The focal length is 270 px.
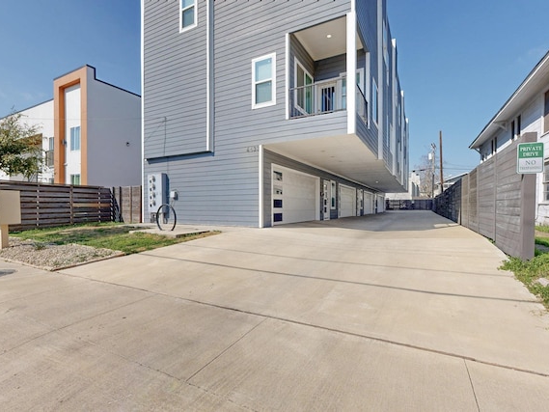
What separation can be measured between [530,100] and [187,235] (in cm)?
1665

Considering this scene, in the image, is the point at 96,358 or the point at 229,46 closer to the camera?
the point at 96,358

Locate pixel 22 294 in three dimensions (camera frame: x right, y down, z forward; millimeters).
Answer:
(-3439, 1215, 3796)

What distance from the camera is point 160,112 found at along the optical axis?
11.4 meters

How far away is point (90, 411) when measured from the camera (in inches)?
66.8

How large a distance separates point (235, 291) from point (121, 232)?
272 inches

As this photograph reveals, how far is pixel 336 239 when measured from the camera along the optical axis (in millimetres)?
7645

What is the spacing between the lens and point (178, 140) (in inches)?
429

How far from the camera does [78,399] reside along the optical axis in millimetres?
1798

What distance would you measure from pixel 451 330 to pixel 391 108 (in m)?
15.9

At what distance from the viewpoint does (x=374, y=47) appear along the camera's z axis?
1108 cm

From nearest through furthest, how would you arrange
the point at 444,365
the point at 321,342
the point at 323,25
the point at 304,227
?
the point at 444,365 < the point at 321,342 < the point at 323,25 < the point at 304,227

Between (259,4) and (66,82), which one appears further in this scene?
(66,82)

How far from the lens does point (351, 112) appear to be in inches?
301

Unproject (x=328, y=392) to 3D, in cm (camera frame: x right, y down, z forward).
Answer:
(36, 124, 179)

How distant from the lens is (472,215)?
29.8ft

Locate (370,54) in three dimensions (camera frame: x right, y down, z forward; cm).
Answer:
(360, -569, 1007)

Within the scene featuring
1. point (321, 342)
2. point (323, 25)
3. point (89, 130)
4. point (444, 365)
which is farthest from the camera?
point (89, 130)

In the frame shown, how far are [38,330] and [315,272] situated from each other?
352 centimetres

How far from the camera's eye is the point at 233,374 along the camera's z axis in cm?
201

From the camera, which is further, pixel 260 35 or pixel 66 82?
pixel 66 82

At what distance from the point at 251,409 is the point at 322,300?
1873 mm

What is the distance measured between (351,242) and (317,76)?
300 inches
